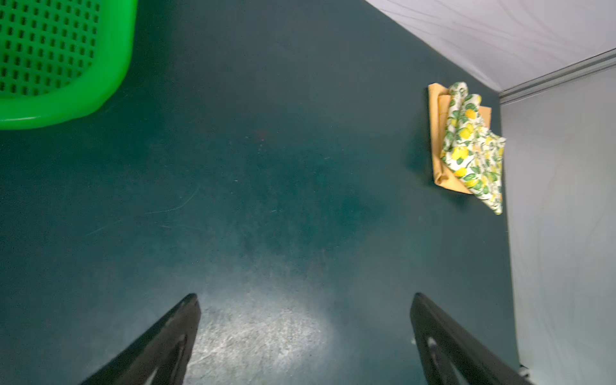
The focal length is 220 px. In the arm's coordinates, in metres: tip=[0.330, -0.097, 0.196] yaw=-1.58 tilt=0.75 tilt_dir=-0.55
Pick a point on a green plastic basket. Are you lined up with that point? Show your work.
Green plastic basket: at (66, 110)
Going straight down, the gripper lands at: (235, 257)
Offset right in the image ≈ -0.123 m
Offset up in the image ≈ 0.103 m
Image right, in the arm's axes = (cos(yaw), sin(yaw)) = (cos(-1.58), sin(-1.58)) = (-0.009, -1.000)
Image up, in the arm's axes = (-sin(yaw), cos(yaw)) = (1.000, -0.009)
Move = offset right × image right + offset up × image up = -0.123 × (-0.009, -1.000) + 0.103 × (1.000, -0.009) = (0.104, 0.122) m
New position = tip + move = (0.330, -0.097) + (0.104, 0.122) = (0.434, 0.025) m
Distance to move = √(0.104² + 0.122²) = 0.160 m
Lined up (within 0.02 m)? 0.160 ≥ 0.02, so no
